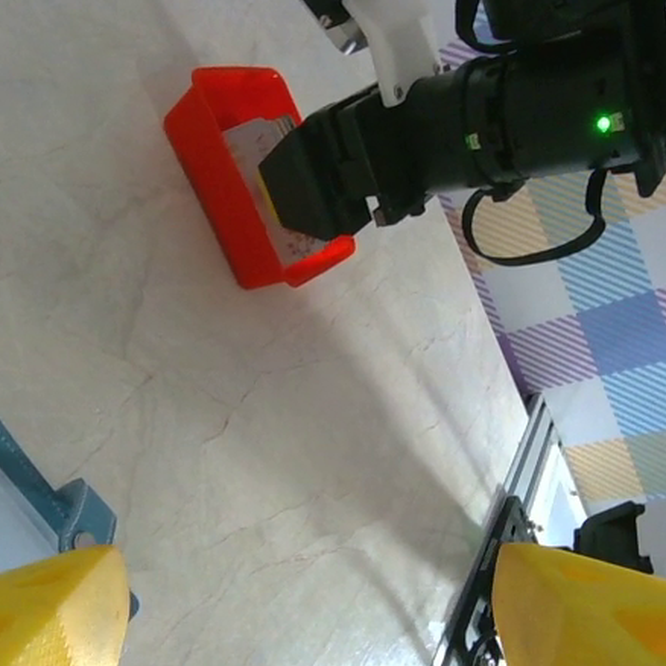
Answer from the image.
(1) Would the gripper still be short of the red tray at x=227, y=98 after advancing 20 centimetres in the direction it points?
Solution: Yep.
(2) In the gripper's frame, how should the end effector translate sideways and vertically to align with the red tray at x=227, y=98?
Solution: Left: 4.7 centimetres, then up: 5.2 centimetres.
